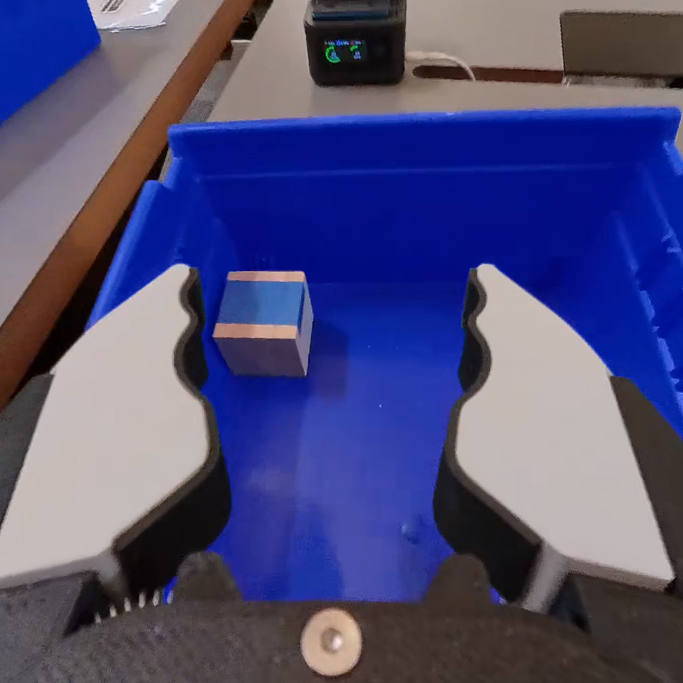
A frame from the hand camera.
Question: Tell me how far into the scene the spot at pixel (104, 347) sits, measured from the camera.
A: 19.2 cm
B: 9.5 cm
C: 38.9 cm
D: 4.7 cm
Answer: B

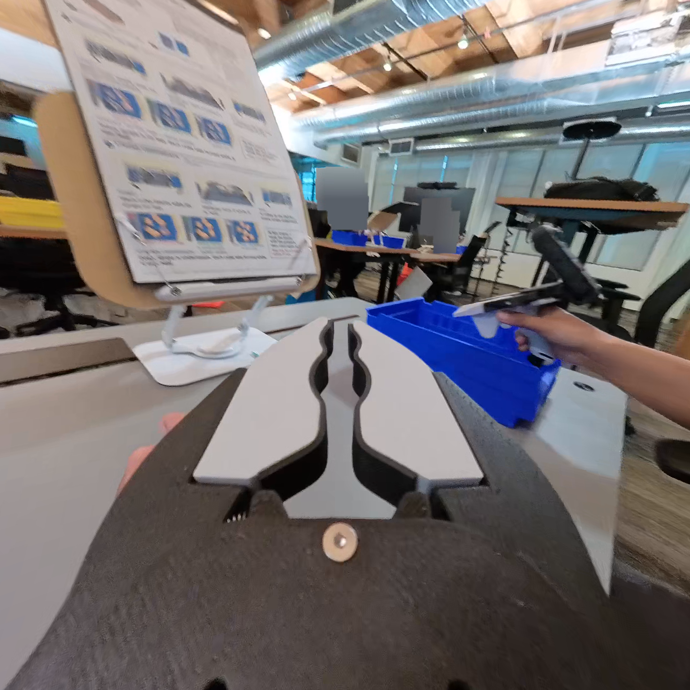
Question: Tell me how far into the scene the spot at pixel (677, 429) sits, measured from the camera.
A: 362.8 cm
B: 1448.1 cm
C: 181.6 cm
D: 724.9 cm
Answer: C

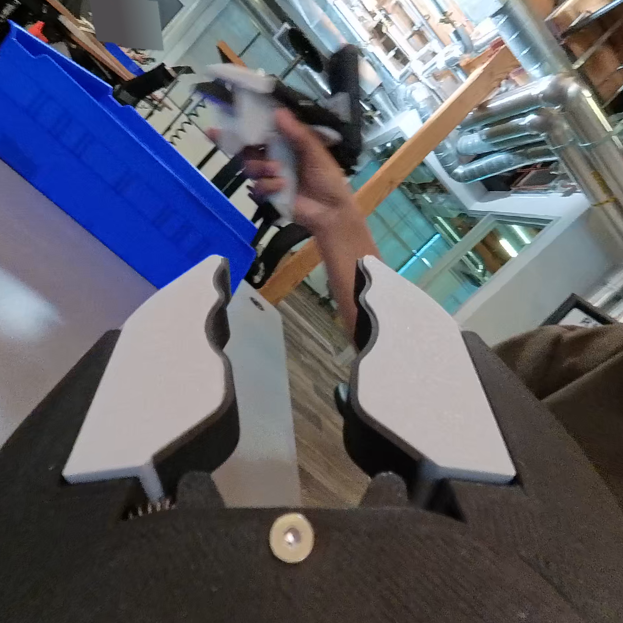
Question: Tell me how far into the scene the spot at pixel (77, 333) sits, measured from the camera.
A: 23.8 cm
B: 11.6 cm
Answer: A

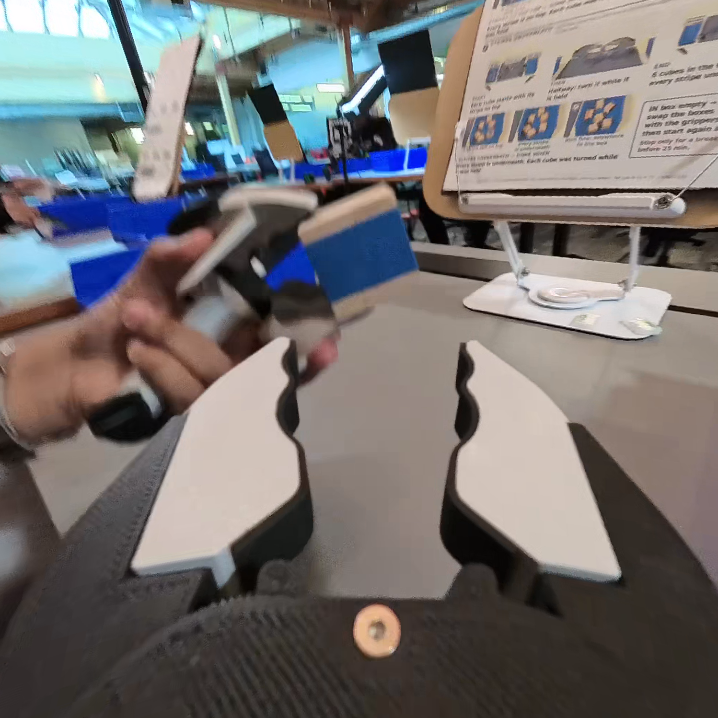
Question: Tell me how far into the scene the spot at pixel (698, 241) sits, measured from the camera.
A: 177.9 cm
B: 334.9 cm
Answer: A

